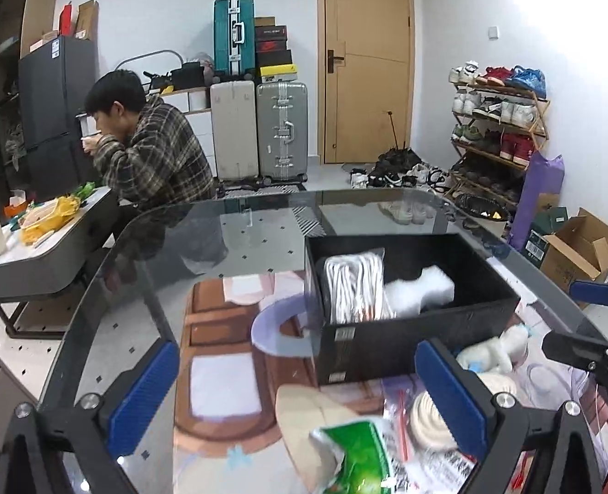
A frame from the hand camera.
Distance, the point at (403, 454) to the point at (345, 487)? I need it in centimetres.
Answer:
approx 4.7 cm
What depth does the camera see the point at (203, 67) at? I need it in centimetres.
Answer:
Maybe 156.3 cm.
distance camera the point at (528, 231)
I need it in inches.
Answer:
I'd say 44.9 in.
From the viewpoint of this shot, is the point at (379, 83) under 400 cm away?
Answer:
yes
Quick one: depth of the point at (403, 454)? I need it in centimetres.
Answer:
The point at (403, 454) sits about 13.5 cm away.
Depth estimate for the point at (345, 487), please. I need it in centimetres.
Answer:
It's roughly 11.2 cm from the lens.
